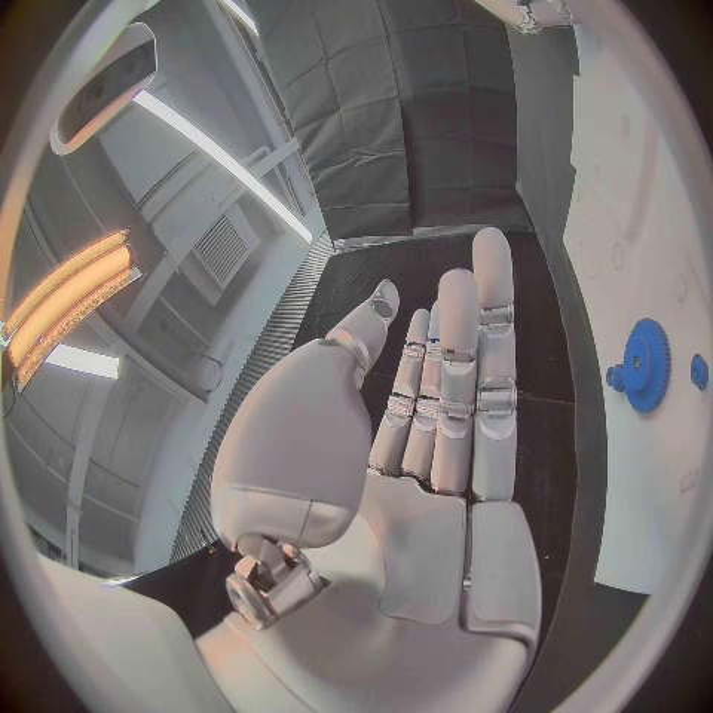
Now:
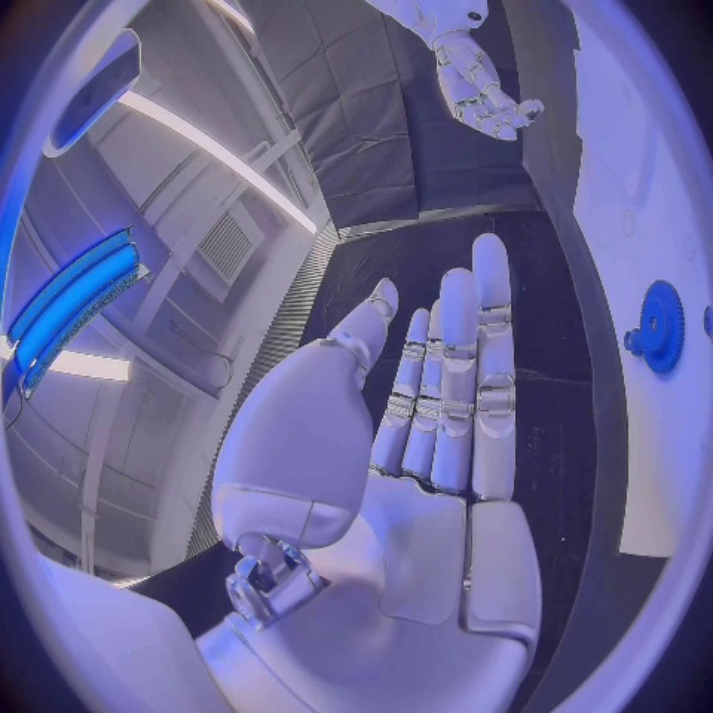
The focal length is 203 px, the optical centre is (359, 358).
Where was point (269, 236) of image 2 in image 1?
[265, 242]
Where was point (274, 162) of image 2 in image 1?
[272, 168]
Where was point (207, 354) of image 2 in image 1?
[197, 356]
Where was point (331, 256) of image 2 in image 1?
[325, 266]
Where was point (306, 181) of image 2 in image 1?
[304, 189]
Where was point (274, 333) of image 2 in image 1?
[265, 340]
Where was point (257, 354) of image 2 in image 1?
[248, 360]
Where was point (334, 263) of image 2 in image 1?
[328, 274]
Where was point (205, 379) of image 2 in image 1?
[194, 382]
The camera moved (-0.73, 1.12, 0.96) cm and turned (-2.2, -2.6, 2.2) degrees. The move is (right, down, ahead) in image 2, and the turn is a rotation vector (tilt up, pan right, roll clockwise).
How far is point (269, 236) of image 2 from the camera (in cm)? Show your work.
Match in image 1: (265, 242)
Lens distortion: too large to triangulate
Depth by eye ≈ 202.5 cm
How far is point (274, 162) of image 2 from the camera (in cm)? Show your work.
Match in image 1: (272, 168)
Lens distortion: too large to triangulate
Depth by eye ≈ 183.4 cm
